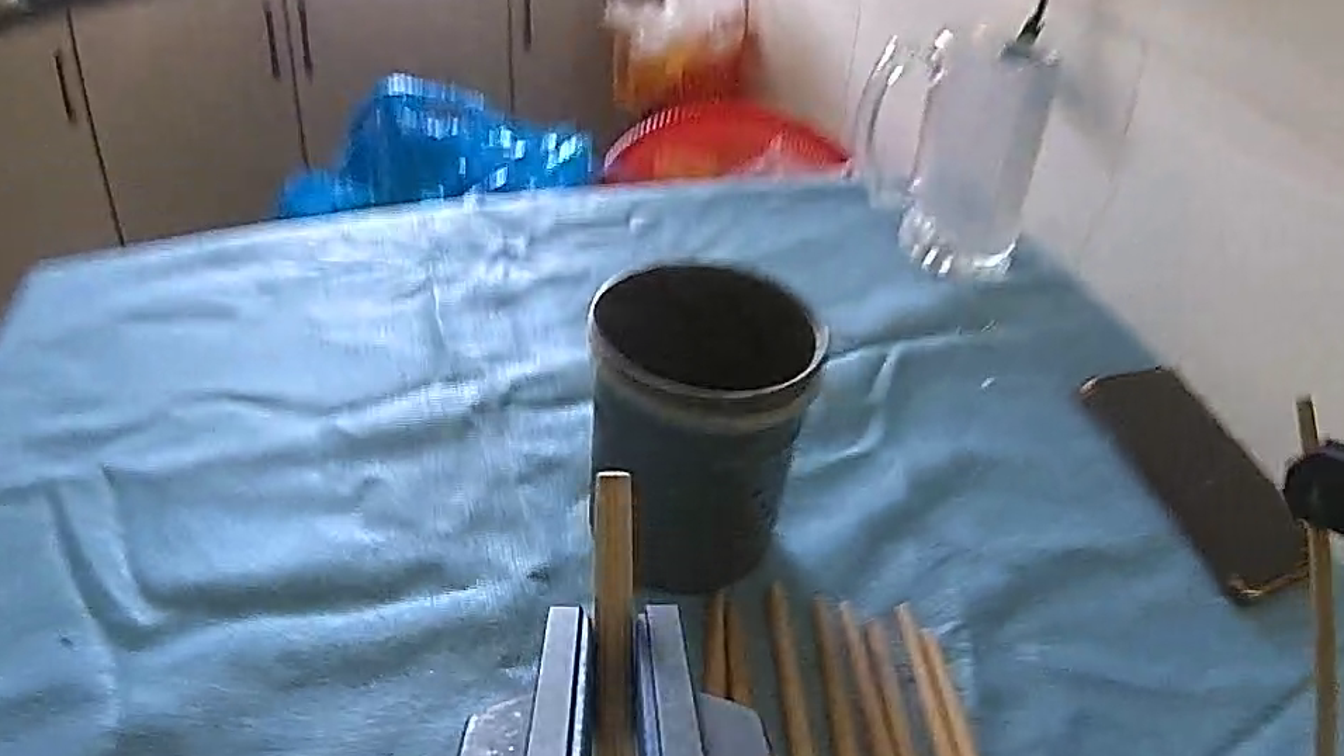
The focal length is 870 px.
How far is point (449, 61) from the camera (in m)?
1.343
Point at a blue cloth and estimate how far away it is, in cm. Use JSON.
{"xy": [229, 485], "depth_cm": 36.0}
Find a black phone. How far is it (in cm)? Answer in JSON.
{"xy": [1199, 478], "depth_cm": 37.4}
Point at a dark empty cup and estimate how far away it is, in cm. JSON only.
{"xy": [703, 422], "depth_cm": 27.1}
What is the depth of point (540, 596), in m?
0.323
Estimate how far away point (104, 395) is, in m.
0.402
